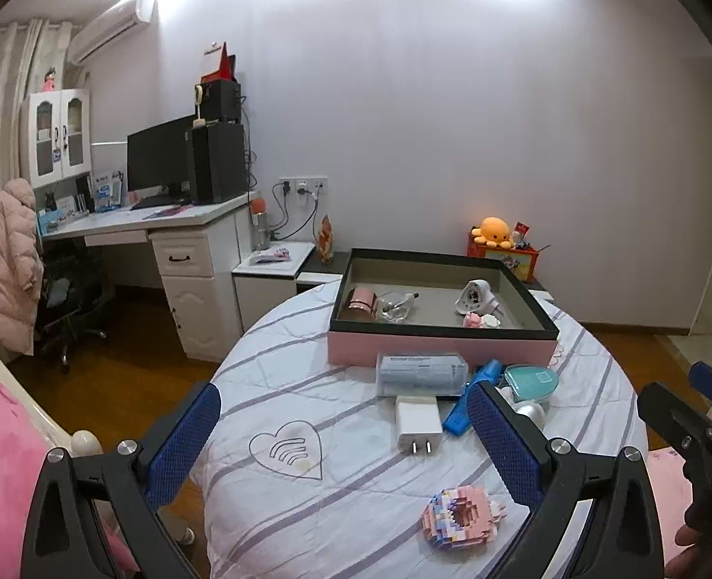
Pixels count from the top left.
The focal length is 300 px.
Checking: how far is pixel (332, 166) from my camera right now? Answer: 138 cm
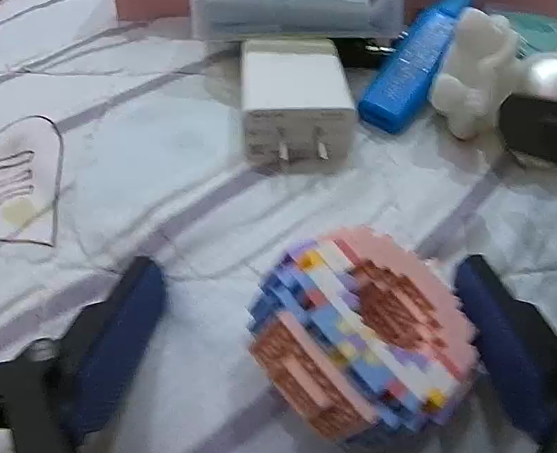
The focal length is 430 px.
Checking: how far is pixel (103, 80) from my camera right now? Answer: 17 cm
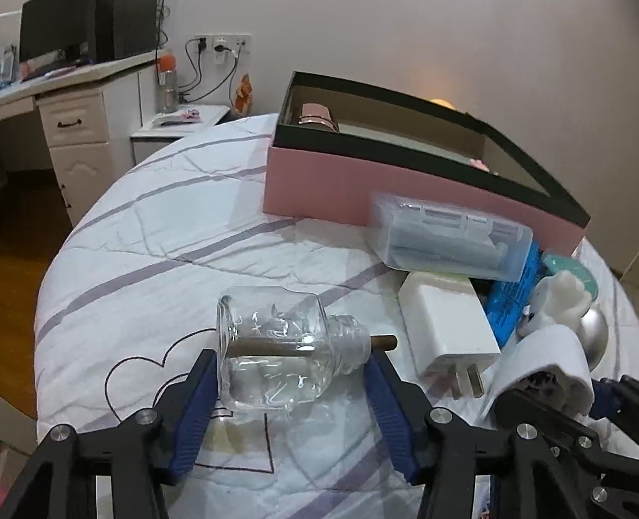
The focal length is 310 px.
Checking: how far is pixel (288, 467) from my camera right now? Answer: 9 cm
